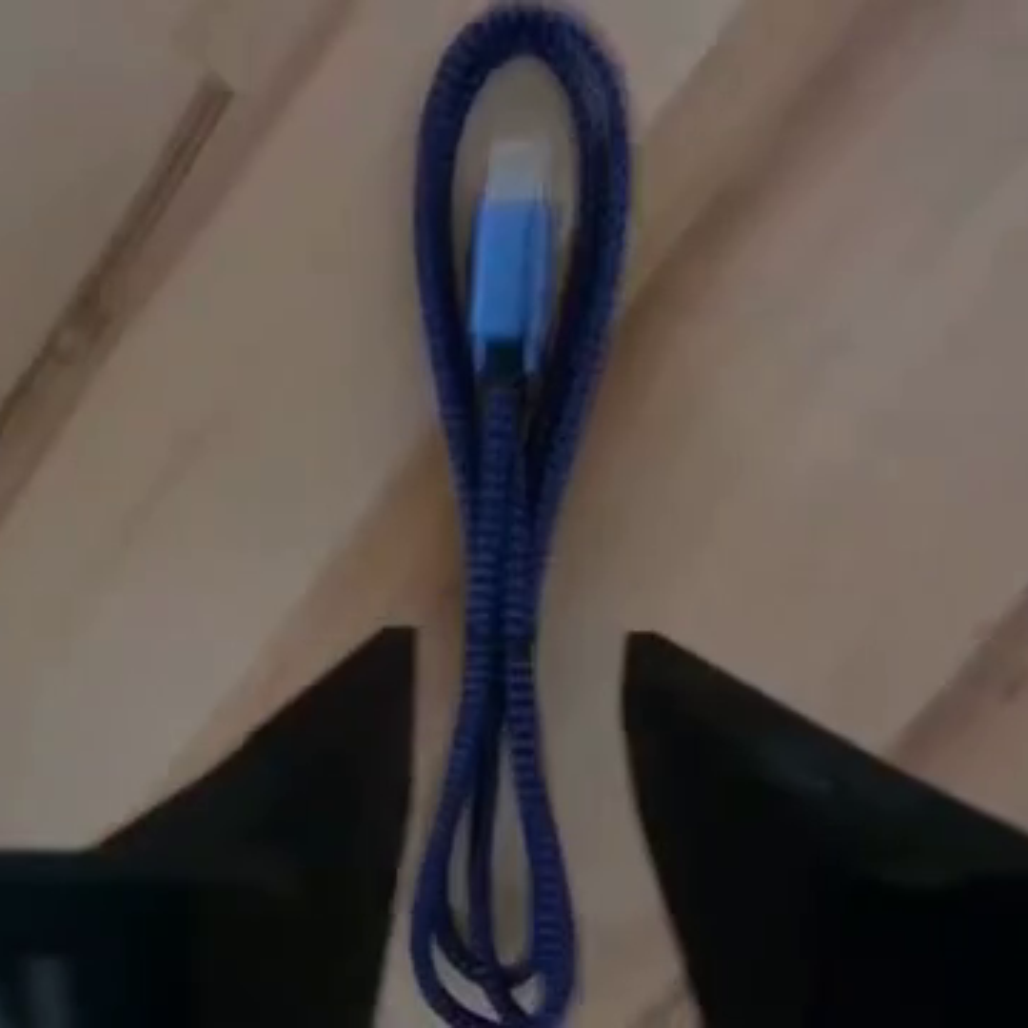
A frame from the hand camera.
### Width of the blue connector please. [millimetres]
10 mm

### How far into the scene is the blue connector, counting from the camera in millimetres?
121 mm

